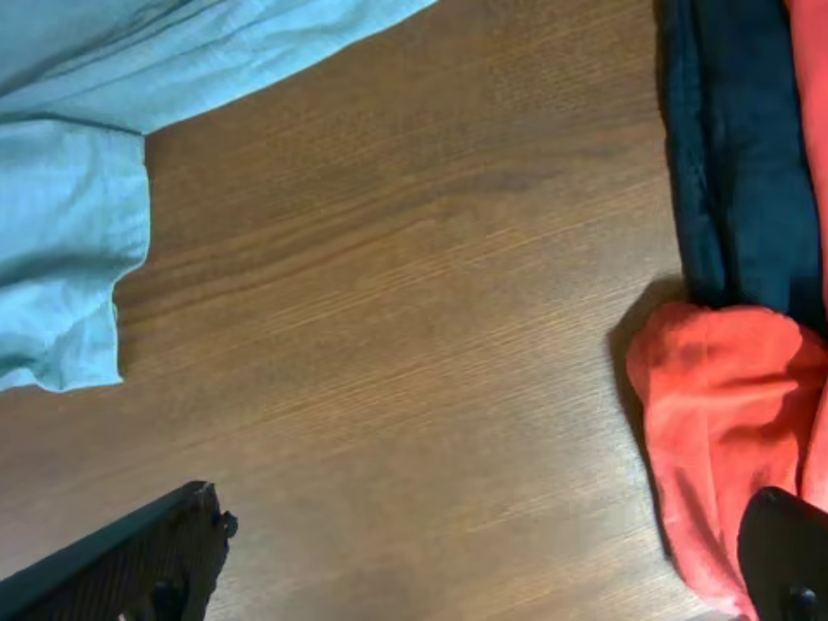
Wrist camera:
### How far ahead along the tool axis is the cloth @ (66, 76) from the TCP?
(A) 14.8 cm
(B) 34.2 cm
(C) 22.5 cm
(D) 9.8 cm
C

### What planar nudge makes the fingers point straight at the cloth @ (66, 76)?
(A) right: 20.8 cm, down: 6.2 cm
(B) left: 20.8 cm, down: 6.2 cm
(C) right: 20.8 cm, up: 6.2 cm
(D) left: 20.8 cm, up: 6.2 cm
D

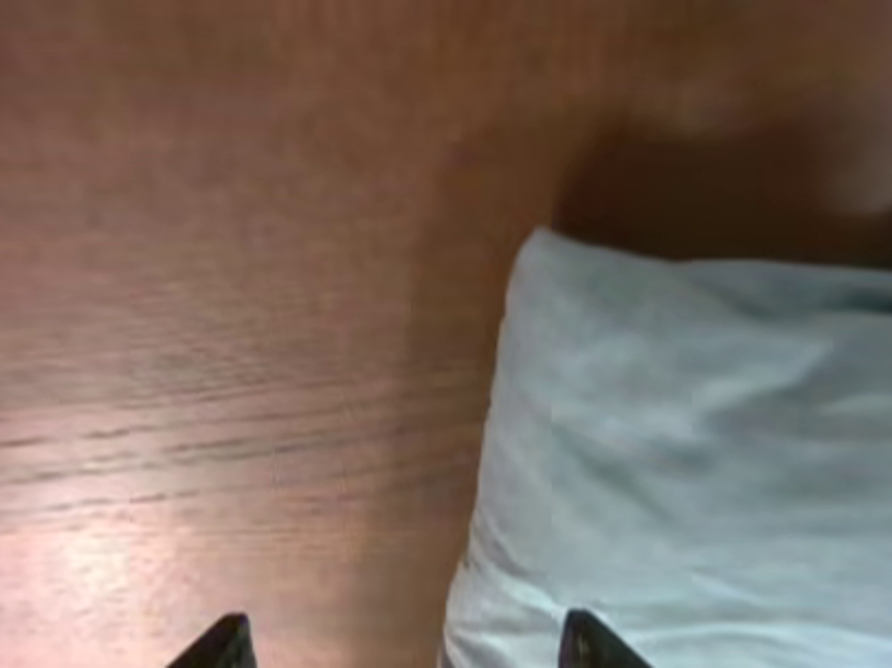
### How far ahead along the tool axis is the pale blue garment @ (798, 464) from the TCP?
(A) 4.4 cm
(B) 9.4 cm
A

### What planar nudge makes the fingers point straight at the pale blue garment?
(A) left: 7.3 cm, up: 0.2 cm
(B) right: 7.3 cm, up: 0.2 cm
B

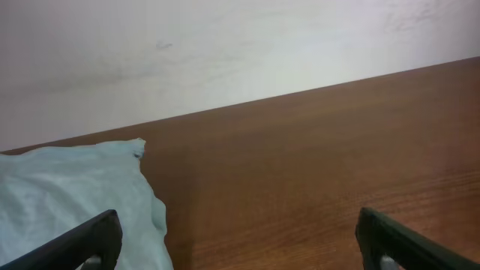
### How far ahead along the tool axis is the pale blue garment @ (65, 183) from the TCP?
(A) 18.0 cm
(B) 28.1 cm
(C) 11.5 cm
(D) 43.8 cm
C

